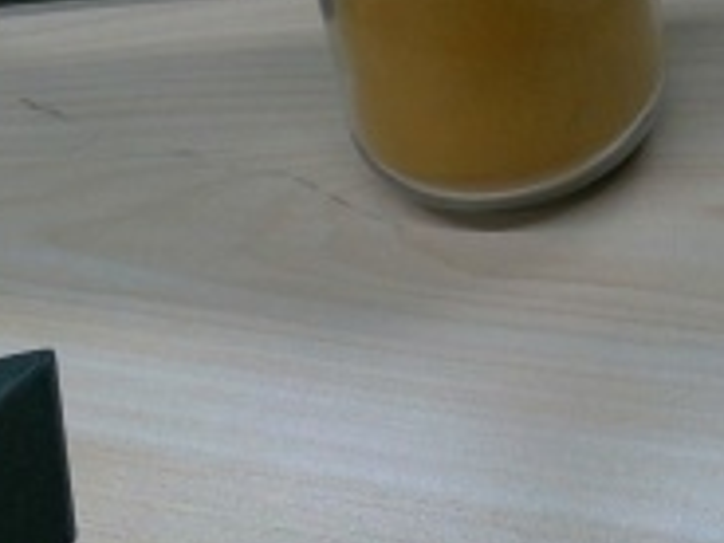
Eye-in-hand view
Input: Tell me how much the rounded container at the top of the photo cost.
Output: I can't tell its price from the photo.
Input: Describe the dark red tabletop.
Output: It's pale wood, not dark red.
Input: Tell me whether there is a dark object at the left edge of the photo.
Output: Yes, a dark object is partly visible at the lower left edge.
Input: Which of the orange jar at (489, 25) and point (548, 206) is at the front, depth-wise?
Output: orange jar at (489, 25)
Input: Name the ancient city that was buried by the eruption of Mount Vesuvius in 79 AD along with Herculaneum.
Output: Pompeii
